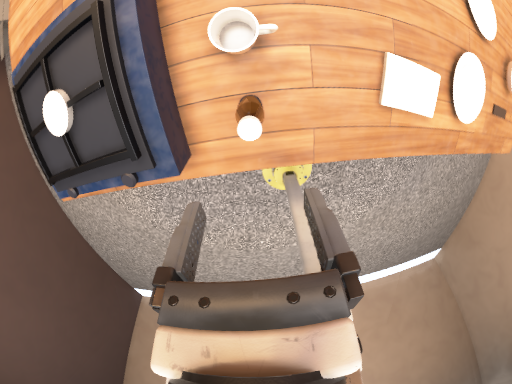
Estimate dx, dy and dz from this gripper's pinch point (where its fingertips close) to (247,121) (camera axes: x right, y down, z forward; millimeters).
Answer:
(-9, -104, 120)

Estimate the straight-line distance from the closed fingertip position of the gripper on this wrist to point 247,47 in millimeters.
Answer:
275

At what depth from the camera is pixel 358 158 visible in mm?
484

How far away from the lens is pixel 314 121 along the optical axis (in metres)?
0.425

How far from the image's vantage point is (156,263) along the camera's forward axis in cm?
218.2

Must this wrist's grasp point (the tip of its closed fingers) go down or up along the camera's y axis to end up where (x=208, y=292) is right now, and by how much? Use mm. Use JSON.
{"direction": "down", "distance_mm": 29}

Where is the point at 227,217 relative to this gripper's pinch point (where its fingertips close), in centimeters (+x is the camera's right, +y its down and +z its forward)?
(-24.9, 21.6, 155.0)

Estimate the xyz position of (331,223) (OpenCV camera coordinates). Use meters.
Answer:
(0.039, 0.016, 0.095)

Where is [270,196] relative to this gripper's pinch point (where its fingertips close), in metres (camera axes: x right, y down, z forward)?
(0.119, 0.028, 1.420)

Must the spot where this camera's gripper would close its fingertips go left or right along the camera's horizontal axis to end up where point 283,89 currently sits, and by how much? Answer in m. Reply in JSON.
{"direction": "right", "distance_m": 0.062}

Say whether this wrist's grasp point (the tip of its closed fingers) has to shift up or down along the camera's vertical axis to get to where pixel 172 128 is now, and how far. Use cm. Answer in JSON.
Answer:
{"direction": "up", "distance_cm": 14.2}

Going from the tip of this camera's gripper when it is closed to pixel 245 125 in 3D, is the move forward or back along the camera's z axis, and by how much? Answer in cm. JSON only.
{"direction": "forward", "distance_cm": 12.4}

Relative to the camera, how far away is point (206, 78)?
36.0 centimetres

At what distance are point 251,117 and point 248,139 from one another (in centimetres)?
3.2

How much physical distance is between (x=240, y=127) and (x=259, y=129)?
0.026 m

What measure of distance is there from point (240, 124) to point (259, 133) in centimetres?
2.9

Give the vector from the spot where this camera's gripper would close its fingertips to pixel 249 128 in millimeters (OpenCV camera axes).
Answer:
(-7, -96, 126)

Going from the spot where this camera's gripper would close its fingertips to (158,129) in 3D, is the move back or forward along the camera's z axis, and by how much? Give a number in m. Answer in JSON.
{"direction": "forward", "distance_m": 0.197}

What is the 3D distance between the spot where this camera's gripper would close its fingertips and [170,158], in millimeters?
302

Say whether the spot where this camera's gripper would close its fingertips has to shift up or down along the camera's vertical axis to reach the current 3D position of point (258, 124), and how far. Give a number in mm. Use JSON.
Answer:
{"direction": "up", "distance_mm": 101}
